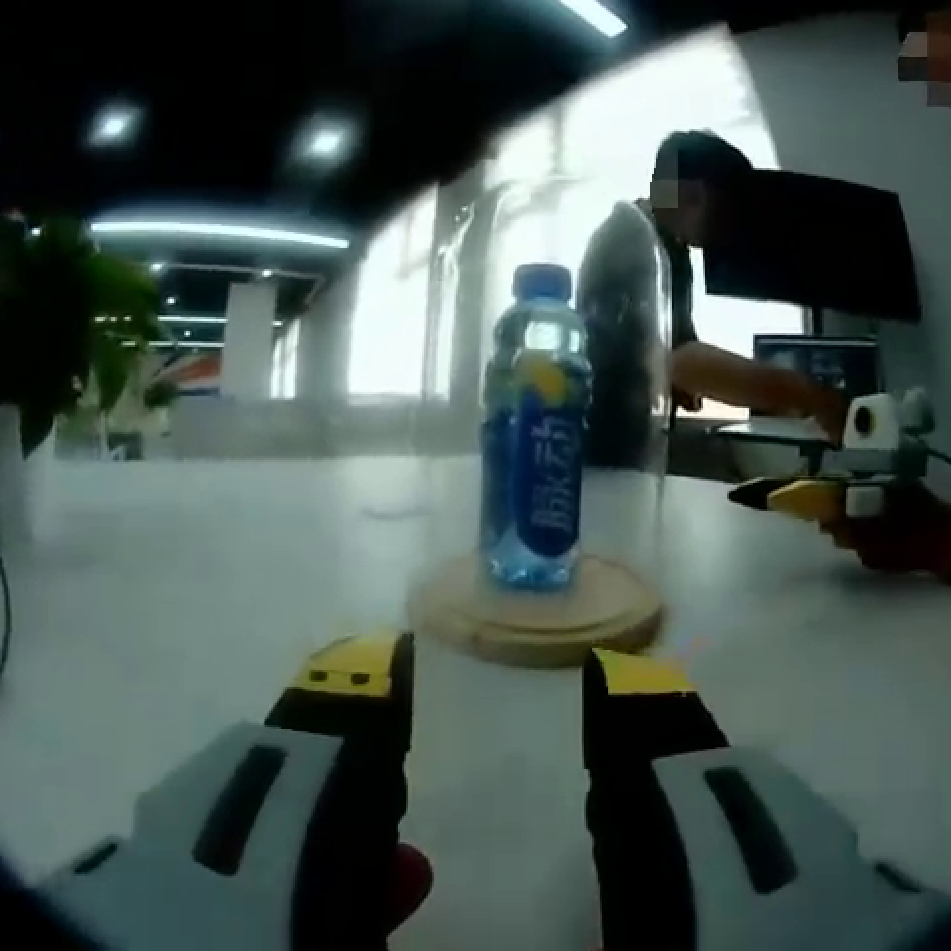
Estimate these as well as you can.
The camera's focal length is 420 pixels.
- How wide is the blue Mizone bottle located at 539,367 from the gripper's point of view, in cm? Just the number.
= 6.0
- What distance separates the blue Mizone bottle located at 539,367 from the camera, in cm? Just the number.
= 24.4
